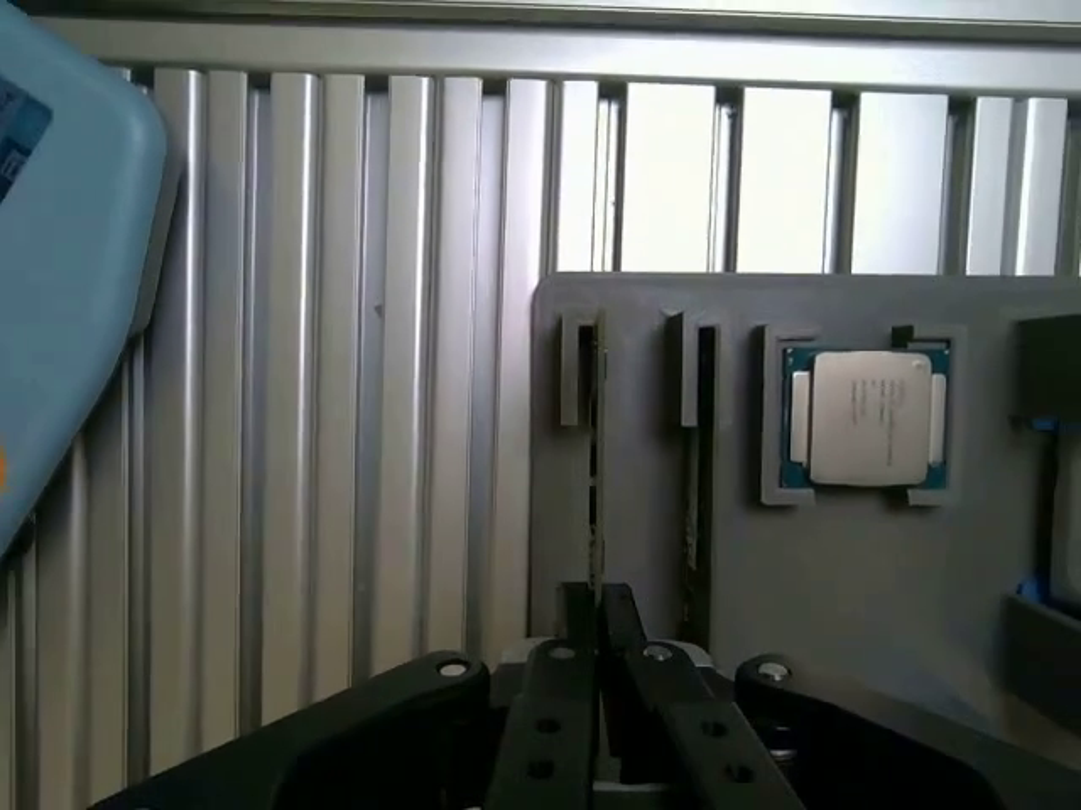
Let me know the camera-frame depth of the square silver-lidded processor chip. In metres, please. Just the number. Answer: 0.21
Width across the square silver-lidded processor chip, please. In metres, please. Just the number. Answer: 0.04
